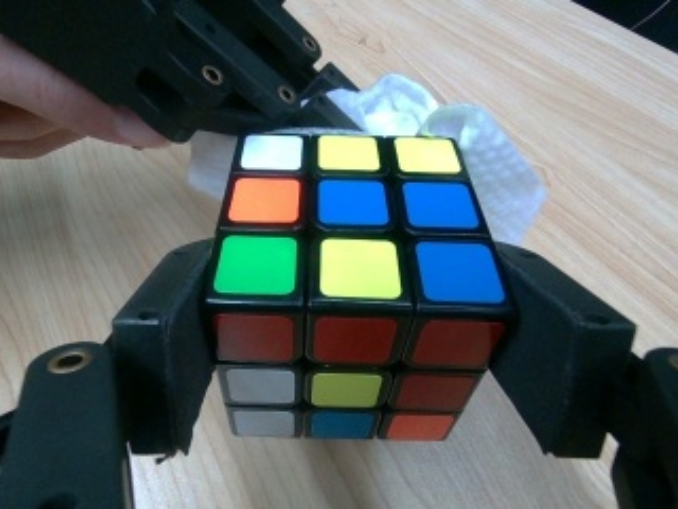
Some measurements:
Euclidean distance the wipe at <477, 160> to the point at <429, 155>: 3.8 centimetres
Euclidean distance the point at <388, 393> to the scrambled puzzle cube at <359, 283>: 2.7 centimetres
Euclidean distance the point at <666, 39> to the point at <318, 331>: 150.1 centimetres
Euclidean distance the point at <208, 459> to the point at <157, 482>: 1.8 centimetres
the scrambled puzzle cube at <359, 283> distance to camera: 7.9 centimetres
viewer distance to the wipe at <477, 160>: 13.3 centimetres
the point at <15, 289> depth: 18.8 centimetres
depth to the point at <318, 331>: 7.9 centimetres
